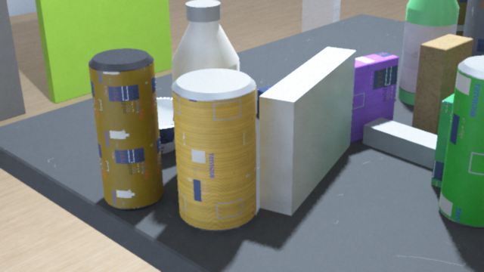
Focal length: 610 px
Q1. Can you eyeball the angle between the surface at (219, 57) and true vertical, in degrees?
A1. 28 degrees

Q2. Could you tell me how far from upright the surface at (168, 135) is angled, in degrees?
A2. 27 degrees

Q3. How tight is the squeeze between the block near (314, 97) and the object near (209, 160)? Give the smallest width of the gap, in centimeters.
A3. 0.4 cm

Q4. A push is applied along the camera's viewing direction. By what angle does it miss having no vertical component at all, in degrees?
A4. 24 degrees

